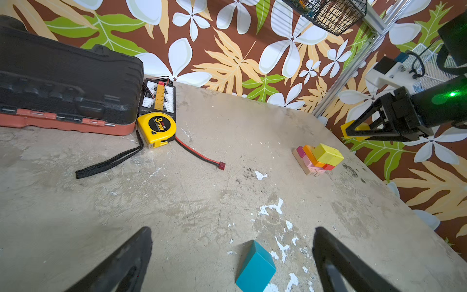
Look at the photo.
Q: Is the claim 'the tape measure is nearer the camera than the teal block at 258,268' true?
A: no
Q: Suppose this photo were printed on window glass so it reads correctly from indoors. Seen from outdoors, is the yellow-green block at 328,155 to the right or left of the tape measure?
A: left
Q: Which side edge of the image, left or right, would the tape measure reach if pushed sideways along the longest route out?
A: right
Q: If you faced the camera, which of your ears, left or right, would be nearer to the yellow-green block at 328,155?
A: left
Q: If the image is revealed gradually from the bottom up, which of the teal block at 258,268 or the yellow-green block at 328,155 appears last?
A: the yellow-green block
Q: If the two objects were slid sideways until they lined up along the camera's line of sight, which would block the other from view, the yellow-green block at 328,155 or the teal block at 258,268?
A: the teal block
